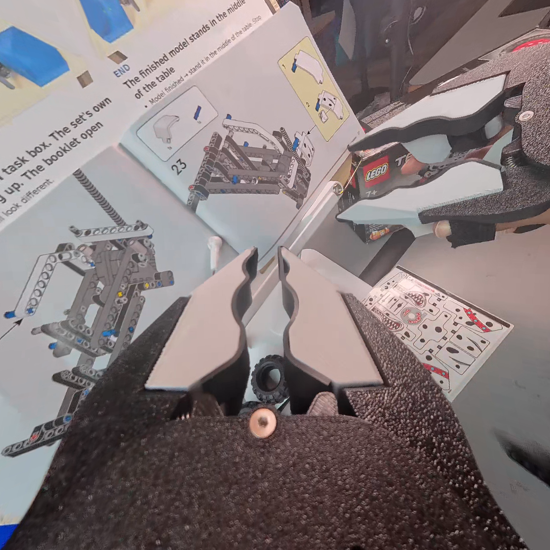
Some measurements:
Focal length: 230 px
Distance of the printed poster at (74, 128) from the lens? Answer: About 0.140 meters.
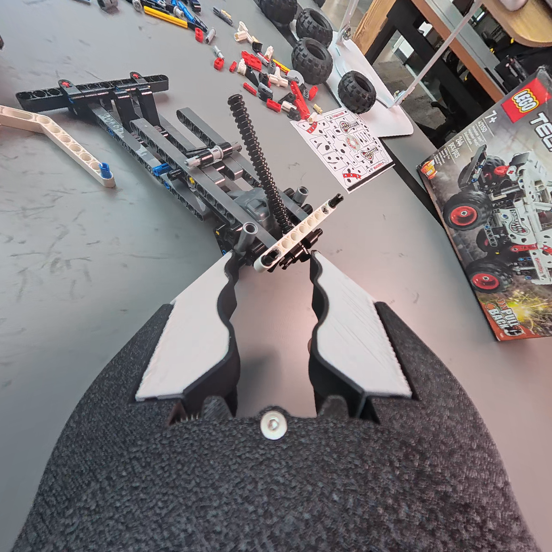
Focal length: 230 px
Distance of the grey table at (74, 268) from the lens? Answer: About 0.130 meters.
